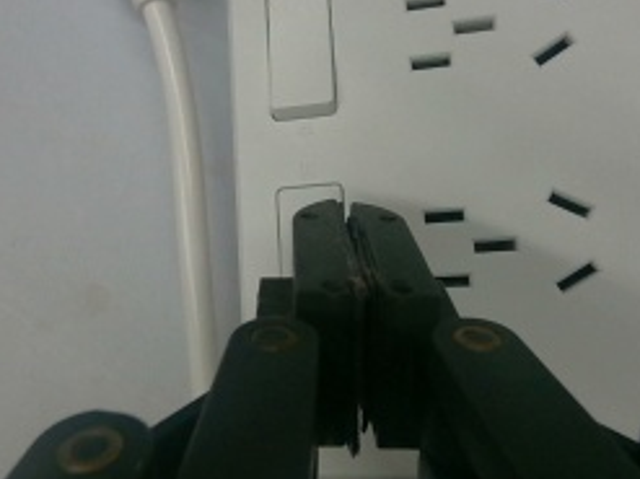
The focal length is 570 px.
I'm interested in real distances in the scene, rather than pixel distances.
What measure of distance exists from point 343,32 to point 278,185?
0.035m

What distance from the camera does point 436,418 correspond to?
7.3cm

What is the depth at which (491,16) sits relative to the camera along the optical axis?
112mm

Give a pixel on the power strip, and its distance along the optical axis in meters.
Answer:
(470, 128), 0.112 meters

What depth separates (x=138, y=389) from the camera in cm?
14.6

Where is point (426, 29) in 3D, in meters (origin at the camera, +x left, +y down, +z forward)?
(-0.022, -0.043, 0.114)

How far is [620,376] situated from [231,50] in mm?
101

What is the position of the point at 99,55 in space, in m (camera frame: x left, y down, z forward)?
(0.062, -0.052, 0.153)

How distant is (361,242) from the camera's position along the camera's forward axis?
0.287ft

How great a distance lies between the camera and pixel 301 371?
6.5 cm

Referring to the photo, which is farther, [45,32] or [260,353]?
[45,32]

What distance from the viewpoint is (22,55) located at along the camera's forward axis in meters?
0.157

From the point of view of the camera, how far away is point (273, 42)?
120 millimetres

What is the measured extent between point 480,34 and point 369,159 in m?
0.033

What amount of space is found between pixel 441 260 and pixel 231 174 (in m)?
0.060

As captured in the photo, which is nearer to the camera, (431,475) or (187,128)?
(431,475)

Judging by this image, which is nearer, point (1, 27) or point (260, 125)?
point (260, 125)

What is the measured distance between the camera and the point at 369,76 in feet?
0.381
